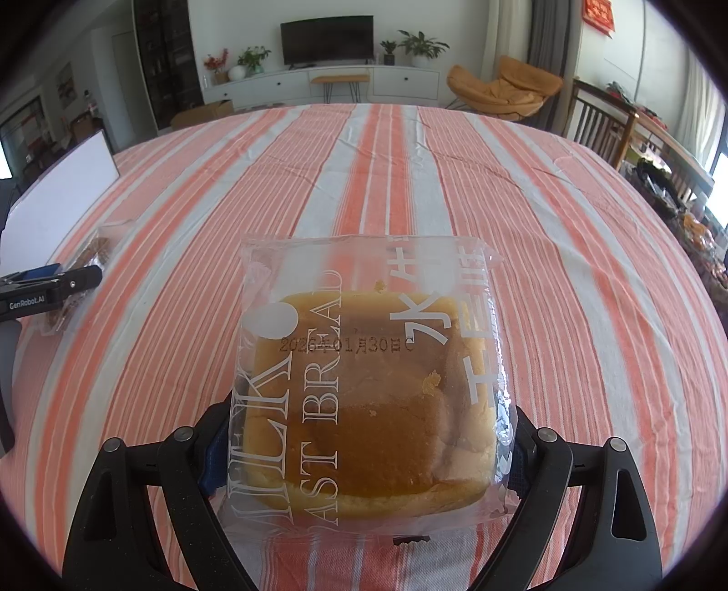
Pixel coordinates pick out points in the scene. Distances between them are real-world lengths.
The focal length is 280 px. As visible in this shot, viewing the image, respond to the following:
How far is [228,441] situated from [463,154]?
326 millimetres

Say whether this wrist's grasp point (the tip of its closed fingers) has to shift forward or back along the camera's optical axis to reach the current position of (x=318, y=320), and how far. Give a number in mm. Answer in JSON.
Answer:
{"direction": "back", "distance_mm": 38}

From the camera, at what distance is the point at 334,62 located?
1.906 metres

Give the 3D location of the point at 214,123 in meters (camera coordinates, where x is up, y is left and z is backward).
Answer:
(0.344, 0.284, -0.410)

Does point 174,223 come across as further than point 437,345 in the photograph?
Yes

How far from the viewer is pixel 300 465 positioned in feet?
0.219

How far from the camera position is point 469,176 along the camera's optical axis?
0.770 feet

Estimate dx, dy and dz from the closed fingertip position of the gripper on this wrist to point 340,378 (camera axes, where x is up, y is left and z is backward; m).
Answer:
(0.014, 0.007, 0.049)

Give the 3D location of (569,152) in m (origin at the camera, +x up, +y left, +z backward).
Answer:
(0.258, -0.363, -0.334)

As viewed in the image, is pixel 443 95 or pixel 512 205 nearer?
pixel 512 205

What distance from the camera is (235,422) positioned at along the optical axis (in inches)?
2.97

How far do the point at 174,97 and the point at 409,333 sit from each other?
357.7 centimetres

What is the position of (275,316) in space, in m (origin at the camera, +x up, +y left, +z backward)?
(-0.005, 0.029, -0.093)

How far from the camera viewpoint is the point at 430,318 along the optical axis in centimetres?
9.0

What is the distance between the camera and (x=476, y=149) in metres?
0.281

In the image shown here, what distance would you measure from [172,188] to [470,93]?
1.782 metres

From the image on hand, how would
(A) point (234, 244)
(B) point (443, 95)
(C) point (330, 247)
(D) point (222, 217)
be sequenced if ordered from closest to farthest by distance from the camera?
(C) point (330, 247), (A) point (234, 244), (D) point (222, 217), (B) point (443, 95)

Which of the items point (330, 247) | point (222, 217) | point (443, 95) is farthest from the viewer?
point (443, 95)

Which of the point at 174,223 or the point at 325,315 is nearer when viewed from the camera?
the point at 325,315

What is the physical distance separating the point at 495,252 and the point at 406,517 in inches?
6.41

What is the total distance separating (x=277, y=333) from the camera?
0.090 m

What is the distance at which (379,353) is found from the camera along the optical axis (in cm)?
8.4

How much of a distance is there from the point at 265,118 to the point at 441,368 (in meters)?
0.479

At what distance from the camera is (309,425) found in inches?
2.87

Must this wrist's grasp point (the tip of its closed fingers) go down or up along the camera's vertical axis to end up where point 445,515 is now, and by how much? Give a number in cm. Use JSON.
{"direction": "down", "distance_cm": 2.5}

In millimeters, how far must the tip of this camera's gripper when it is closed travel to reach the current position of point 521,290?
108
